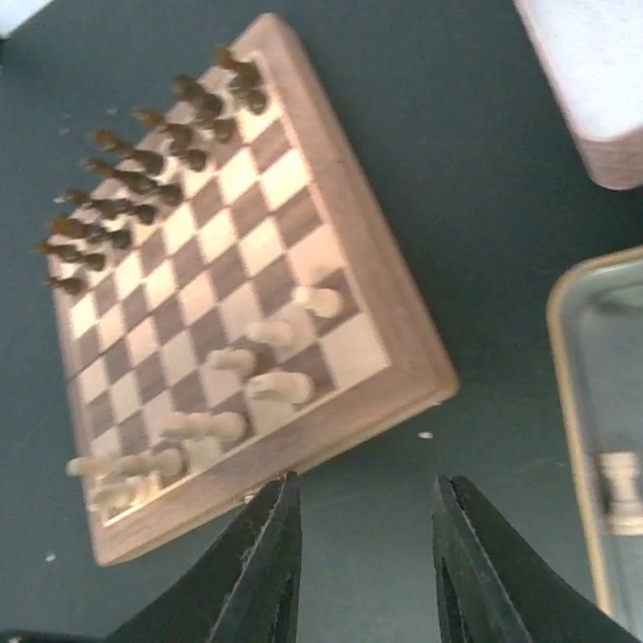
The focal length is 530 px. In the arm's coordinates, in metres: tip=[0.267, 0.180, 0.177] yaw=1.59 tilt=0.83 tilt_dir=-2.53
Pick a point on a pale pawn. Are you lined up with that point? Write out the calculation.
Pale pawn: at (322, 302)
Where the gripper would land if lowered straight down: (561, 462)
Gap right in the image: about -0.106 m
Gap up in the image: about 0.081 m
Image right, in the arm's axes = (cos(yaw), sin(yaw)) = (cos(1.59), sin(1.59)) = (-0.019, 1.000)
Image up, in the arm's axes = (-sin(yaw), cos(yaw)) = (-1.000, -0.019)
Move = gap right * image right + gap up * image up = -0.106 * (-0.019, 1.000) + 0.081 * (-1.000, -0.019) = (-0.079, -0.108) m
Goal = tip + move = (0.267, 0.180) + (-0.079, -0.108) = (0.188, 0.072) m
Distance to move = sqrt((-0.079)^2 + (-0.108)^2) = 0.134 m
Lined up (within 0.02 m)? 0.134 >= 0.02, so no
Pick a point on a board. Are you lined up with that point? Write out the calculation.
Board: at (280, 215)
Where the gripper would land if lowered straight down: (561, 462)
Gap right in the image: about -0.144 m
Gap up in the image: about 0.142 m
Image right, in the arm's axes = (cos(yaw), sin(yaw)) = (cos(1.59), sin(1.59)) = (-0.019, 1.000)
Image up, in the arm's axes = (-sin(yaw), cos(yaw)) = (-1.000, -0.019)
Move = gap right * image right + gap up * image up = -0.144 * (-0.019, 1.000) + 0.142 * (-1.000, -0.019) = (-0.139, -0.147) m
Goal = tip + move = (0.267, 0.180) + (-0.139, -0.147) = (0.128, 0.033) m
Distance to move = sqrt((-0.139)^2 + (-0.147)^2) = 0.202 m
Lined up (within 0.02 m)? 0.202 >= 0.02, so no
